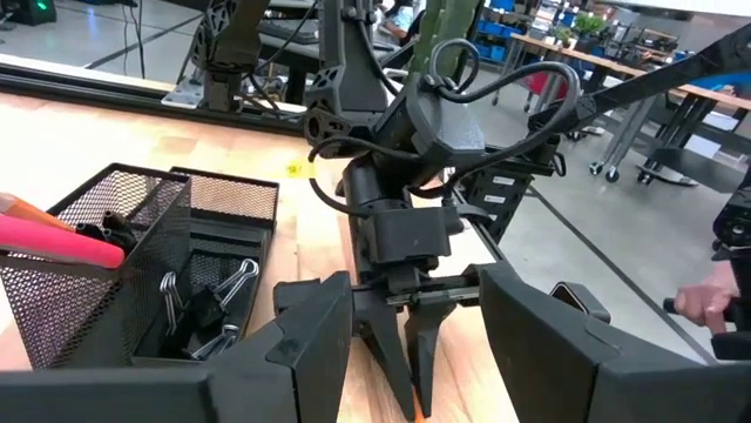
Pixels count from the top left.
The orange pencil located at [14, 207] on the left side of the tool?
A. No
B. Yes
B.
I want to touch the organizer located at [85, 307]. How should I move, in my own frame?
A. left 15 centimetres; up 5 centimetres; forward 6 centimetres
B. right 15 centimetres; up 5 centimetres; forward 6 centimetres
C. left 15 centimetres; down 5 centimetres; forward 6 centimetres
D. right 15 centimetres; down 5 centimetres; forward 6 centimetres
C.
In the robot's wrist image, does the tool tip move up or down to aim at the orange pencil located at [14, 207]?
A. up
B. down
A.
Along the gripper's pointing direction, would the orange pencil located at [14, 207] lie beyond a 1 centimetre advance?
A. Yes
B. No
A.
